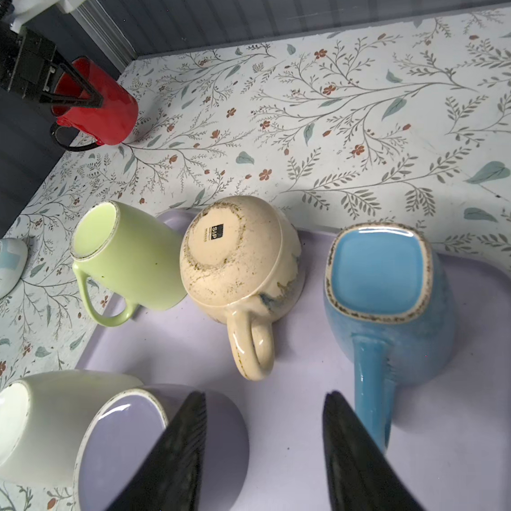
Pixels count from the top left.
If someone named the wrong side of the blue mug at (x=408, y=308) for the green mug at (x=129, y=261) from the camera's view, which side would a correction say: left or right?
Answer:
Left.
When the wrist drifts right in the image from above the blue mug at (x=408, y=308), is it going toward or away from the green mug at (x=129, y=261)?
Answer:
Away from.
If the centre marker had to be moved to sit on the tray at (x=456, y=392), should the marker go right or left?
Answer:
Right.
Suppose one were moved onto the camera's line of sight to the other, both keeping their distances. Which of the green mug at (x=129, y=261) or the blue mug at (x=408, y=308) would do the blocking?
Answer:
The blue mug.
